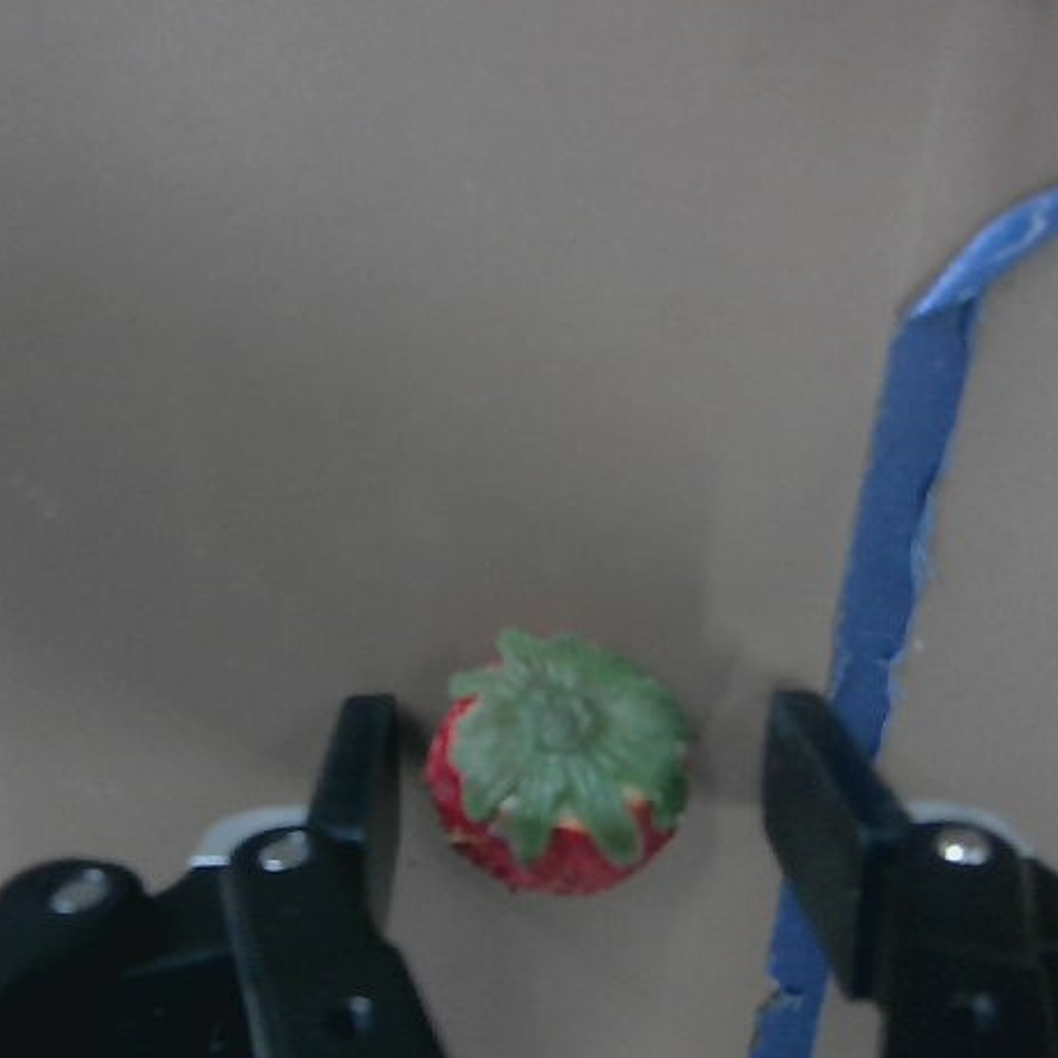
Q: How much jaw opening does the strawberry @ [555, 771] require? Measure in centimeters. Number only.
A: 3.2
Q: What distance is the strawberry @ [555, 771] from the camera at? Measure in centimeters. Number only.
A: 13.0
